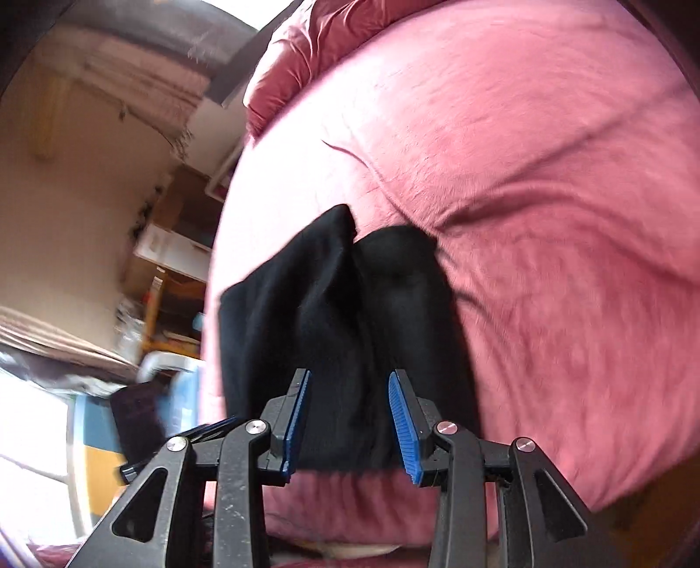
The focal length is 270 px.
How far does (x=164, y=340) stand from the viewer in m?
1.250

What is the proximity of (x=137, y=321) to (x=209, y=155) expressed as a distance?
124.6 centimetres

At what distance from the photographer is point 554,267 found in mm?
124

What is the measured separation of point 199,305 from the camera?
4.780ft

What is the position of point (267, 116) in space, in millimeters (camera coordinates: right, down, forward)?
(-313, -735, 820)

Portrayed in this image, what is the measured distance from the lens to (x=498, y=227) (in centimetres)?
14.9

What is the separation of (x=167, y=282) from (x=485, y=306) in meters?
1.614

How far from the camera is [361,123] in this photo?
0.292m

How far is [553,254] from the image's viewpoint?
0.415 ft

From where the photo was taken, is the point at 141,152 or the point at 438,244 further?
the point at 141,152

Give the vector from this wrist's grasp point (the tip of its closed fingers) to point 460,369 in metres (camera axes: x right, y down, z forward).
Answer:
(0.060, -0.001, 0.007)

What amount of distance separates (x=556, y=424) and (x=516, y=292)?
3.13 inches

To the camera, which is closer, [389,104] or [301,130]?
[389,104]

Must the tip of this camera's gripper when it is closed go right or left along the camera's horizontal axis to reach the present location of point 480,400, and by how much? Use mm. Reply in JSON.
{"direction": "right", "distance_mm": 72}

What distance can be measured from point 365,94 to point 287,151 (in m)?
0.208

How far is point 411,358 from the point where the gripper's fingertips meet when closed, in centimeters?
3.8

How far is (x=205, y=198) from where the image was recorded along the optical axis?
70.80 inches

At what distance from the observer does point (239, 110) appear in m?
1.287

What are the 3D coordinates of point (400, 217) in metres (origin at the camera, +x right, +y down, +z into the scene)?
(0.040, -0.069, 0.199)

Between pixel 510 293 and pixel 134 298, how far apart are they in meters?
2.040

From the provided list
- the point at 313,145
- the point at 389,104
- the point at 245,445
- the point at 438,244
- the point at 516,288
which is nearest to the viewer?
the point at 245,445

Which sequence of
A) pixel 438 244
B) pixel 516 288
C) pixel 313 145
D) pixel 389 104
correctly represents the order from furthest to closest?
1. pixel 313 145
2. pixel 389 104
3. pixel 438 244
4. pixel 516 288

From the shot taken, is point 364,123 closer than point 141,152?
Yes

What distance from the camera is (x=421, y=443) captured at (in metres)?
0.072

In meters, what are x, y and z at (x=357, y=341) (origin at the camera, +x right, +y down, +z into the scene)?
(0.006, 0.024, 0.174)

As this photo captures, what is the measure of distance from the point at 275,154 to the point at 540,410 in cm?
64.0

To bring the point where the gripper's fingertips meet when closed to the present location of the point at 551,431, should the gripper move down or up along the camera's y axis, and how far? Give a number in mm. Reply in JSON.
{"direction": "down", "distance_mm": 29}
